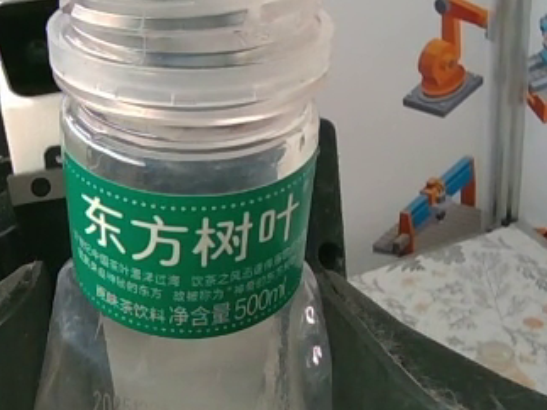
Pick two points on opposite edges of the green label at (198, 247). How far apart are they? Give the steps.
True span ≈ 3.9 cm
Endpoints: (73, 247), (303, 248)
Apparent span = √((303 - 73)² + (248 - 247)²) = 230 px
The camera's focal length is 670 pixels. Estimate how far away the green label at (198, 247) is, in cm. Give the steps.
Depth = focal length · true span / apparent span = 670 · 3.9 / 230 = 11.4 cm
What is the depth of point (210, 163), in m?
0.097
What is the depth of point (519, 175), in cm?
101.4
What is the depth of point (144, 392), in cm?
11.2
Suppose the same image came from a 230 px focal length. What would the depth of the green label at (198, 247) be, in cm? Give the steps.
Depth = focal length · true span / apparent span = 230 · 3.9 / 230 = 3.9 cm
